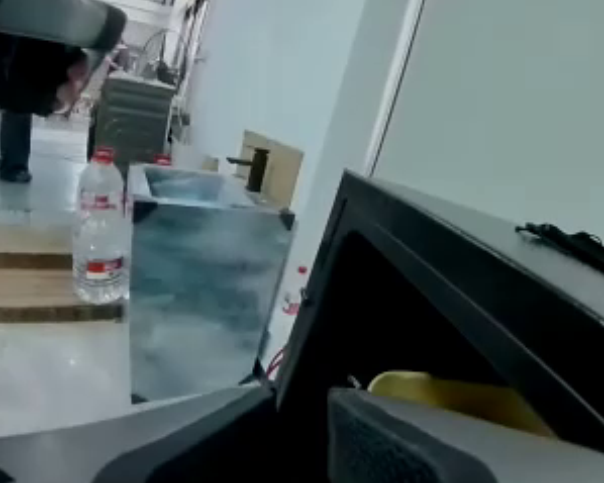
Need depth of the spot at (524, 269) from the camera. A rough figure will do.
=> Around 0.09 meters.
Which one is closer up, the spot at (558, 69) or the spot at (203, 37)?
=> That's the spot at (558, 69).
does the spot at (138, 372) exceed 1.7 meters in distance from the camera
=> no
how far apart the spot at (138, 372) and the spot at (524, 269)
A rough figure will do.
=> The distance is about 1.25 meters.
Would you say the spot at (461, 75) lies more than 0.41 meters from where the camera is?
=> yes
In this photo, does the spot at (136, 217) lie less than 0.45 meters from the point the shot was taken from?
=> no
